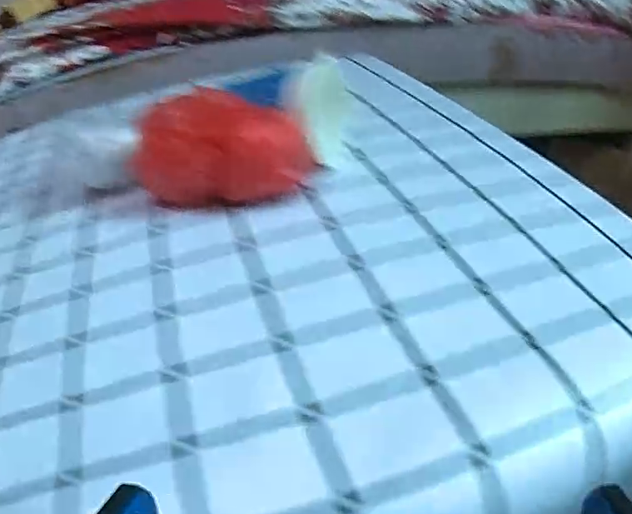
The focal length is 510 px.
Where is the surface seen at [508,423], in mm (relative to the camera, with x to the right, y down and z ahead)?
(66, 56, 159)

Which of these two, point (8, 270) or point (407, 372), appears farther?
point (8, 270)

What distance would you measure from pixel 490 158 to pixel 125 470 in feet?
0.955

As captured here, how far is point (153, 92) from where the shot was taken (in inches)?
21.28

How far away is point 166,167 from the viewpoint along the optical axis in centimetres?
28.0

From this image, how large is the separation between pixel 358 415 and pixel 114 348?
0.112 meters

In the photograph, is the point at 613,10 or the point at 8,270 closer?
the point at 8,270

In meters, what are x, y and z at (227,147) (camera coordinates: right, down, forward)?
(-0.048, -0.061, 0.271)

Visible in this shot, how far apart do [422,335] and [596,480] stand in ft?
0.298

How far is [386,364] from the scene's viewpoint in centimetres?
18.8

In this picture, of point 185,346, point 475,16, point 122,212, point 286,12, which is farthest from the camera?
point 475,16

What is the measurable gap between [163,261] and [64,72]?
443 mm

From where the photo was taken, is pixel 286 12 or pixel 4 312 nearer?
pixel 4 312

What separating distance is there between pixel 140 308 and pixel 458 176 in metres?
0.203

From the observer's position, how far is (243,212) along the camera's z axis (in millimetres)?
291

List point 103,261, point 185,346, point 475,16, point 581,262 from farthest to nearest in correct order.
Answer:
point 475,16, point 103,261, point 581,262, point 185,346

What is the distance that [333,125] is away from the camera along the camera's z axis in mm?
327

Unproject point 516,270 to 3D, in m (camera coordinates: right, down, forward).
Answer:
(0.094, 0.004, 0.228)

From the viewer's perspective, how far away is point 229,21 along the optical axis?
588 mm

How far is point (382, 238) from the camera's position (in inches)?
10.13

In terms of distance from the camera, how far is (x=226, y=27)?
593 mm

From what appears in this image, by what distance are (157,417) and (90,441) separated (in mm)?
29

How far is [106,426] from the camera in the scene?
17.3 centimetres
